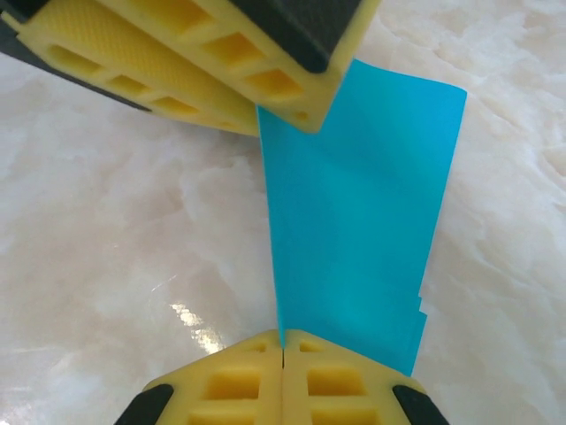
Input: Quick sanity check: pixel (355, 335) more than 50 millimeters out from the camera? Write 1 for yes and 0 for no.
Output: 1
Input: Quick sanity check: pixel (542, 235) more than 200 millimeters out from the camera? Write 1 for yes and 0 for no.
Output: 0
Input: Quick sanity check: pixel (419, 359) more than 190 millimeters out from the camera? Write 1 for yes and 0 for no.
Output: 0
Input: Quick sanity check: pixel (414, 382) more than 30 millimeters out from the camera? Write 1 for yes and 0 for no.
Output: 1
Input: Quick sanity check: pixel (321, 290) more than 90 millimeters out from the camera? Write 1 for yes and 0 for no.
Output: 1
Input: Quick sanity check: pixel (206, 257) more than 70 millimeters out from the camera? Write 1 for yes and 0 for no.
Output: 1
